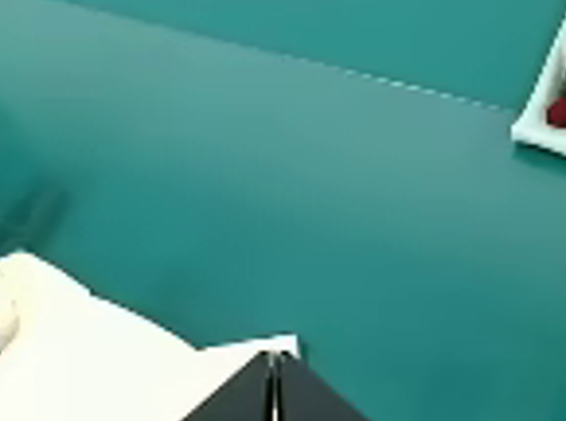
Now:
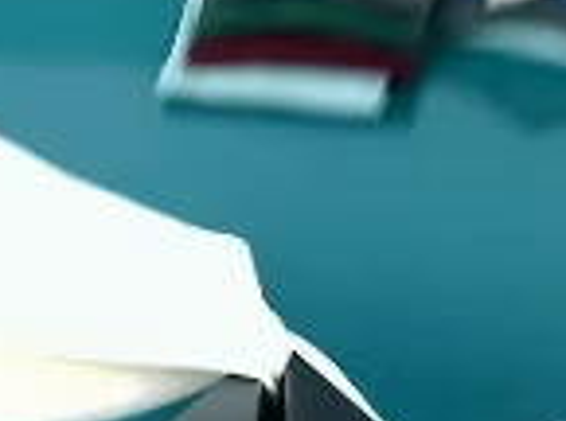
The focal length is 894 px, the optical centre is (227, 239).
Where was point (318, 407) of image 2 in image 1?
on the gripper
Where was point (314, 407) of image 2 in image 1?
on the gripper
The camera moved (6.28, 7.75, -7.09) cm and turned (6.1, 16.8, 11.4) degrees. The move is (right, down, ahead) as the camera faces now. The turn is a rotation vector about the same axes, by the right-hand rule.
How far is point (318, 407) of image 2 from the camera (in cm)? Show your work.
Match in image 1: it moves with the camera, so can't triangulate
Depth ~ 13.7 cm
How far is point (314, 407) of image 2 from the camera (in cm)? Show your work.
Match in image 1: it moves with the camera, so can't triangulate
Depth ~ 13.7 cm
